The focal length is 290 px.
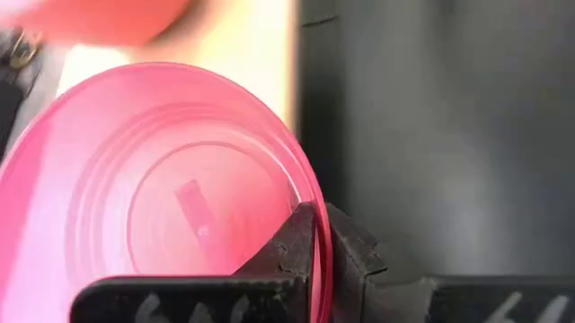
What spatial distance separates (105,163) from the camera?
0.144 meters

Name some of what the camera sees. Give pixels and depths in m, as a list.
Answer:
- magenta bowl [162,197]: 0.142 m

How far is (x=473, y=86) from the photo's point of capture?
0.878 feet

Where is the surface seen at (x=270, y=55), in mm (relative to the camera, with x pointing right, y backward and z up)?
(-11, -174, 65)

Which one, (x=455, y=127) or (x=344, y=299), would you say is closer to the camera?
(x=344, y=299)

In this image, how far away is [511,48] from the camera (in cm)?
26.5

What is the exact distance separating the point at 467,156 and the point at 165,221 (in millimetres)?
246

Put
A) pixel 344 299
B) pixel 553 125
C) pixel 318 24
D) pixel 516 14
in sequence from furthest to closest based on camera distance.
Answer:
pixel 318 24
pixel 516 14
pixel 553 125
pixel 344 299

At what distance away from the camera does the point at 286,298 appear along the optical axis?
35 millimetres

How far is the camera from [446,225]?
9.64 inches

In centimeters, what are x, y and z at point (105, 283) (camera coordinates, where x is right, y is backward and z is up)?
(-2.2, -3.5, -1.4)

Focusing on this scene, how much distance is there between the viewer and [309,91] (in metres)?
0.324

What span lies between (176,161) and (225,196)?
0.030m

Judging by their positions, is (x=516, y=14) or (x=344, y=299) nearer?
(x=344, y=299)

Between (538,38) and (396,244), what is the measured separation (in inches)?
8.91

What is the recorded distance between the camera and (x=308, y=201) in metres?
0.110

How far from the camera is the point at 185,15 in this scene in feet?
0.681

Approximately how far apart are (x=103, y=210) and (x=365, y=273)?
0.461 ft
